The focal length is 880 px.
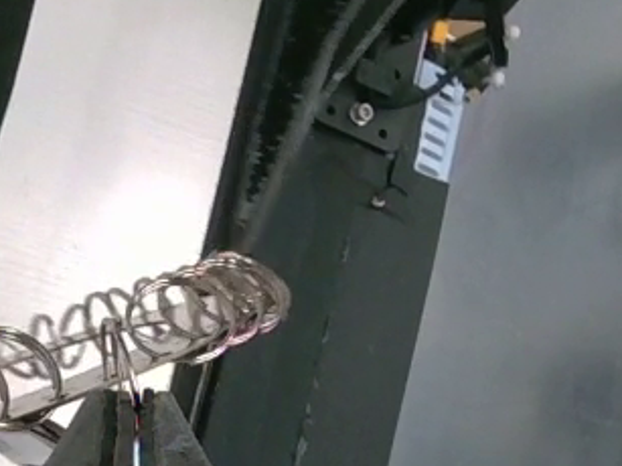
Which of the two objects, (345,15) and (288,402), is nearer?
(345,15)

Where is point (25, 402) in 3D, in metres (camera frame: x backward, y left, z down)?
(-0.150, 0.051, 0.030)

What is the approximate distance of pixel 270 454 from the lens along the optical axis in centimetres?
50.8

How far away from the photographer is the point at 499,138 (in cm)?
63.2

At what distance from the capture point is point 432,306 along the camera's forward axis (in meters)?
0.588

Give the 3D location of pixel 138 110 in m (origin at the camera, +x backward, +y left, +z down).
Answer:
(-0.482, 0.095, -0.067)

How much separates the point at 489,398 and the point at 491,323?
5.0 centimetres

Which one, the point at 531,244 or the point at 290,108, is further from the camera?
the point at 531,244

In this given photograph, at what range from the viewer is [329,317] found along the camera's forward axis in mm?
540

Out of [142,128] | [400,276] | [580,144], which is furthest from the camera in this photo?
[580,144]

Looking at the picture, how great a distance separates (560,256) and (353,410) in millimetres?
203

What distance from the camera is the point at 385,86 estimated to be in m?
0.565

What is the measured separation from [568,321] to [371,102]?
0.220 meters

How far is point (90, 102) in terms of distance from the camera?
466 mm

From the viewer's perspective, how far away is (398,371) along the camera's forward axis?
564 mm

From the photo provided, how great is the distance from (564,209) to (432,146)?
4.83 inches

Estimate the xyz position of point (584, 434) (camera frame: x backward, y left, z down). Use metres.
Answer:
(-0.653, -0.189, 0.143)

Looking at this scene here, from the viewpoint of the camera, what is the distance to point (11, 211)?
17.17 inches

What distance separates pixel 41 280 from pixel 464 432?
301 millimetres

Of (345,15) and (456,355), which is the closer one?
(345,15)

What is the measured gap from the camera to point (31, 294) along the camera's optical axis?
0.438m

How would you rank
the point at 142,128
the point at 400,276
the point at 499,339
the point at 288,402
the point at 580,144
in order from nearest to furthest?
1. the point at 142,128
2. the point at 288,402
3. the point at 400,276
4. the point at 499,339
5. the point at 580,144

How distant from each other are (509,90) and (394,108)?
4.27 inches
